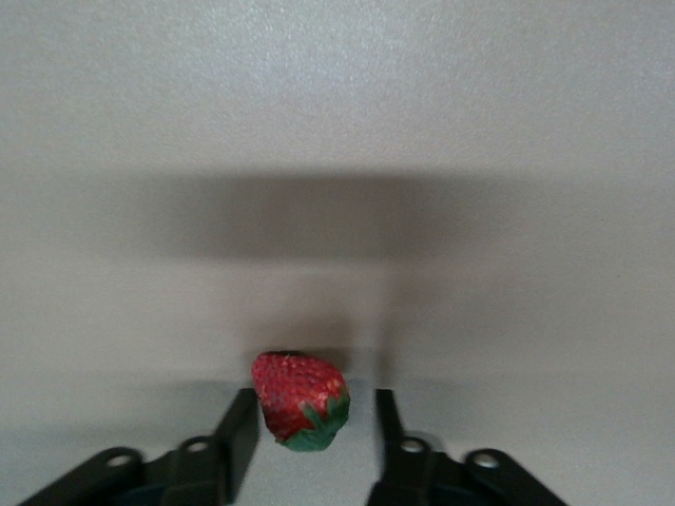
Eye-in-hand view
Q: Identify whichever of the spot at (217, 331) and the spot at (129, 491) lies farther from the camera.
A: spot at (217, 331)
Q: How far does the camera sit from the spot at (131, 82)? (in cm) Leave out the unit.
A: 12.2
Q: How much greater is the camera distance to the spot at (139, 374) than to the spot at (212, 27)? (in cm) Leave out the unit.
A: 3.7
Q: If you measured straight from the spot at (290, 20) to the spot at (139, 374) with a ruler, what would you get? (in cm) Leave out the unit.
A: 13.4
